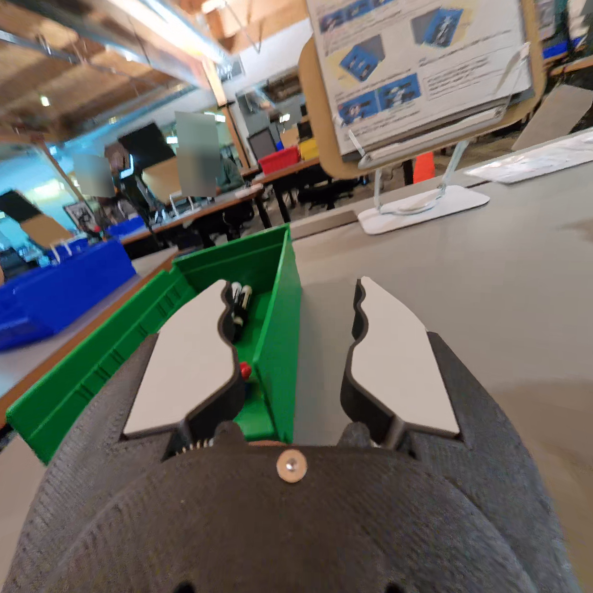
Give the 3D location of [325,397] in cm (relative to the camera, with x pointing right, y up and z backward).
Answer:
(2.7, -9.4, -23.2)

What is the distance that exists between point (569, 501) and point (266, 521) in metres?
0.188

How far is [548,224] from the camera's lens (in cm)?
34.4

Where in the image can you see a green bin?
(279, 321)

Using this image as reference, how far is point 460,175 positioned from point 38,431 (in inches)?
33.89

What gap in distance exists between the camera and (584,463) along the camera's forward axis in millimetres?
142

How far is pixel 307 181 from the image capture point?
189.2cm

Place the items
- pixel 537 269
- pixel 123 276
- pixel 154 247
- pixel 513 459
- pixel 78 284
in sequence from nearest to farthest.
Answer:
pixel 513 459 → pixel 537 269 → pixel 78 284 → pixel 123 276 → pixel 154 247

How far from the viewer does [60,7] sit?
2474 millimetres

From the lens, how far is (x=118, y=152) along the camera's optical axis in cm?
171.1

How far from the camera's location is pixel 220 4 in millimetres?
4034

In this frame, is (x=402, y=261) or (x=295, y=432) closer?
(x=295, y=432)

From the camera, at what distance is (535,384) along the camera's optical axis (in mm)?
185

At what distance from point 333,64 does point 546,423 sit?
53.6 cm

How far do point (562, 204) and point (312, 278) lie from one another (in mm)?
389

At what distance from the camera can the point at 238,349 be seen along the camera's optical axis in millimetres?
330

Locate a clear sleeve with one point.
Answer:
[529,157]

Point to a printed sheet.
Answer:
[417, 64]

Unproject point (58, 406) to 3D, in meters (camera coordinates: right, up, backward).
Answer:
(-0.211, -0.098, -0.221)

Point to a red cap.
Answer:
[245,369]

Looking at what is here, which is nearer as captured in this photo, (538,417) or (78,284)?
(538,417)
